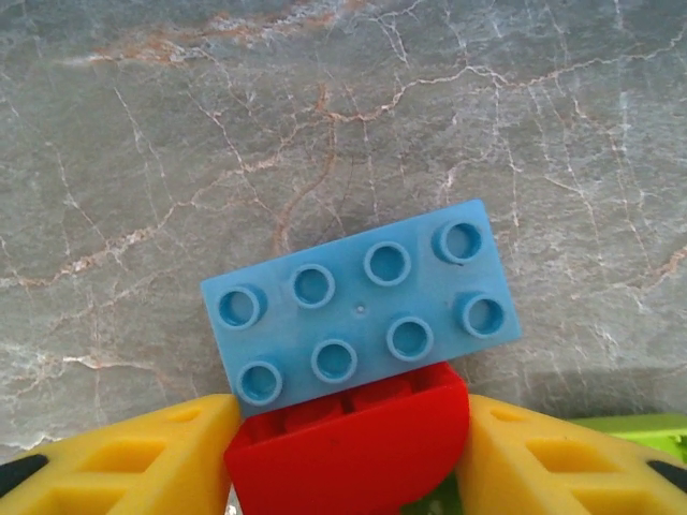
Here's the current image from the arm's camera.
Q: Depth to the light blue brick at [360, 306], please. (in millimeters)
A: 89 millimeters
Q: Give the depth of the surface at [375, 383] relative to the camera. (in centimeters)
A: 8.8 centimeters
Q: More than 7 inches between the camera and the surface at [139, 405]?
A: no
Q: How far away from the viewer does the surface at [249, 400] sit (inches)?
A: 3.4 inches
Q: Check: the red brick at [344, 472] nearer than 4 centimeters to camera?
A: no
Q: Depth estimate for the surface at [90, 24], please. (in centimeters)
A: 11.1 centimeters
